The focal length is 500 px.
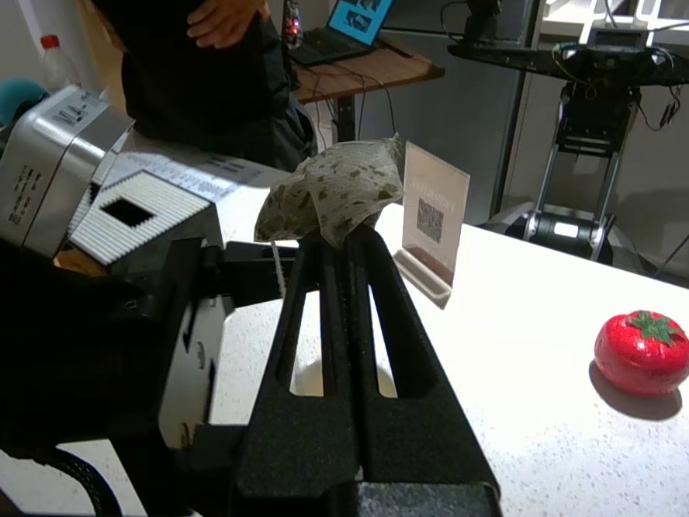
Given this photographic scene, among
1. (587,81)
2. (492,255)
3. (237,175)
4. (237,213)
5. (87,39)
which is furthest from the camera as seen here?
(87,39)

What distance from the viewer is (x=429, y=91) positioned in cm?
158.3

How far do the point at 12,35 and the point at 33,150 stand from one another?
241.4 cm

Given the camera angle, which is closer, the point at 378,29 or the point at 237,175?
the point at 237,175

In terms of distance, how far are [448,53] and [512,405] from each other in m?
1.129

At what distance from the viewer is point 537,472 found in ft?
1.413

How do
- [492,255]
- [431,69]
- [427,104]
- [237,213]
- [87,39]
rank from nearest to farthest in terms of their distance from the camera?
[492,255] → [237,213] → [431,69] → [427,104] → [87,39]

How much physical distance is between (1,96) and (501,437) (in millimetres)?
1493

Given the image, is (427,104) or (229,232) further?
(427,104)

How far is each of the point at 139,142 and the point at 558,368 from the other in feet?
2.865

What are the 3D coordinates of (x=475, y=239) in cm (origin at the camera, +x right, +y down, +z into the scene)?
(17.3, -2.5, 68.8)

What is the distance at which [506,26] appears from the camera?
4.438ft

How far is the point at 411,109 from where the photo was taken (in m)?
1.646

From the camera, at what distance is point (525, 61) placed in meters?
1.246

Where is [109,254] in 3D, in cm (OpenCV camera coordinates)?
(-22.0, -0.4, 44.4)

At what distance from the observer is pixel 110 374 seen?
0.166 meters

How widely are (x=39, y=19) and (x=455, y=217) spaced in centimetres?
223.9

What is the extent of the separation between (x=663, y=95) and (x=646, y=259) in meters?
0.643

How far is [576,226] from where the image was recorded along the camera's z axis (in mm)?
1314

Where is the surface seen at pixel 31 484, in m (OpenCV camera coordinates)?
(-0.288, 0.207, 0.427)

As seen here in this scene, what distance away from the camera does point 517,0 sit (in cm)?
132.9

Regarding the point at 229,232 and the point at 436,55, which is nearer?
the point at 229,232

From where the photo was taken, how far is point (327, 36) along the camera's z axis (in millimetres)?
1483
